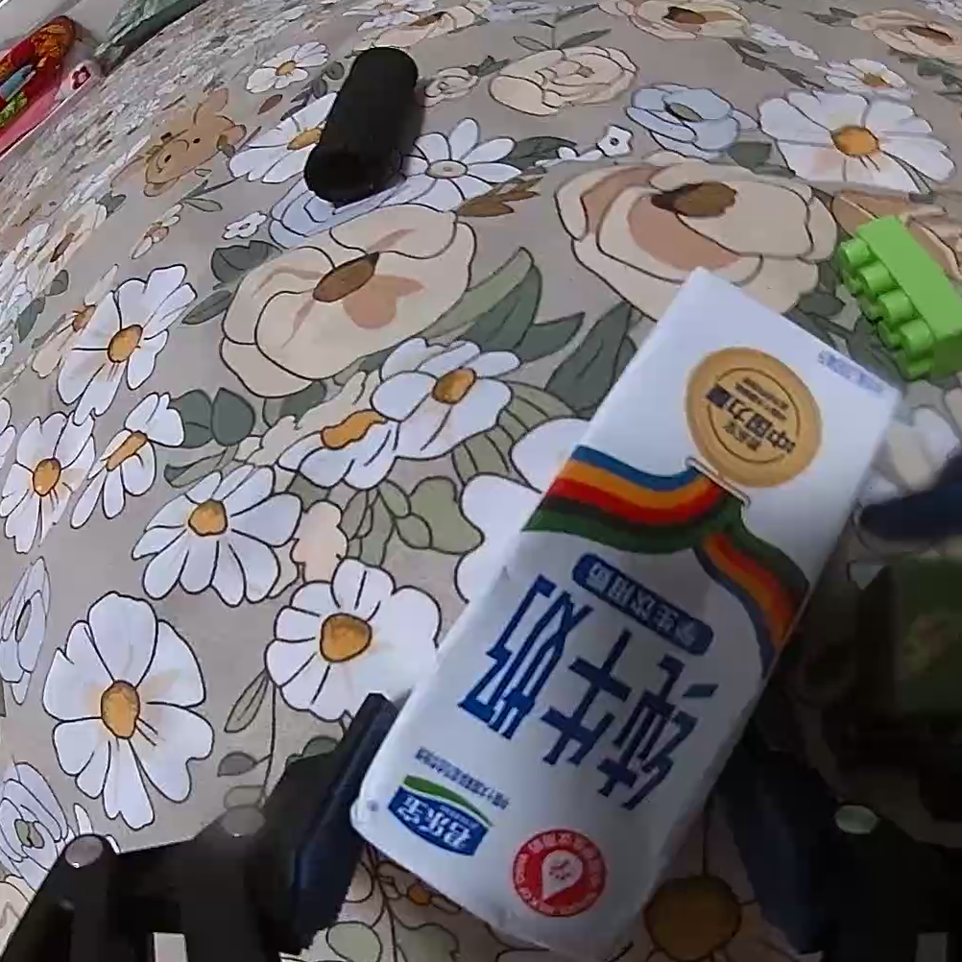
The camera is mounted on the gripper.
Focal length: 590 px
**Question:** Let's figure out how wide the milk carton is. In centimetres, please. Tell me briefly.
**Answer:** The milk carton has a width of 4.5 cm.

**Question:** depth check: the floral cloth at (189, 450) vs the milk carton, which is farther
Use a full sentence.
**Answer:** Of the floral cloth at (189, 450) and the milk carton, the camera is farther from the floral cloth.

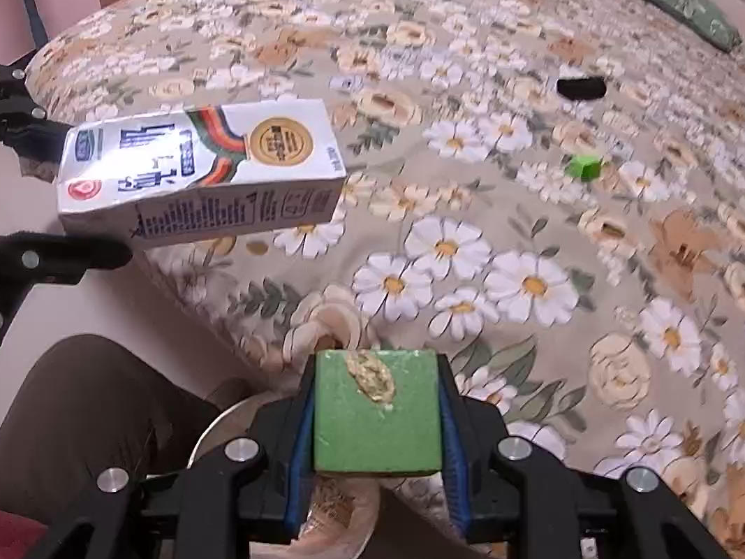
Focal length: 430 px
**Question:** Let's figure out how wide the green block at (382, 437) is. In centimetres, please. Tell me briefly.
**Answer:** The green block at (382, 437) has a width of 2.9 cm.

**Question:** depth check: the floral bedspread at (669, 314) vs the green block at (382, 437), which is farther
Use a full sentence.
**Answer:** Of the floral bedspread and the green block at (382, 437), the camera is farther from the floral bedspread.

